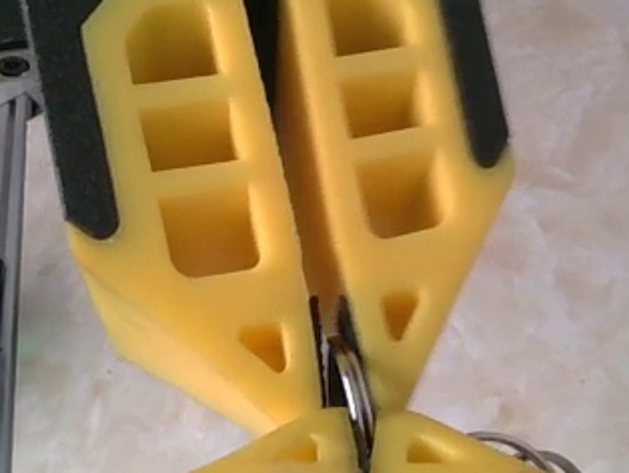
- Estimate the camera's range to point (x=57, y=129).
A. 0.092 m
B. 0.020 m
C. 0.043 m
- A
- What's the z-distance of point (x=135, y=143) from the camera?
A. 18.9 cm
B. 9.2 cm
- B
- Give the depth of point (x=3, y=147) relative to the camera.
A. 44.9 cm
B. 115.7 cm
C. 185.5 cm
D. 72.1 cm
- D
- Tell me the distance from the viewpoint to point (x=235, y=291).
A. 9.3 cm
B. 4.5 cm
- A
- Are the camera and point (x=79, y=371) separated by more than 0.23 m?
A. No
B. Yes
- B
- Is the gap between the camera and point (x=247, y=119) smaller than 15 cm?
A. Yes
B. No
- A
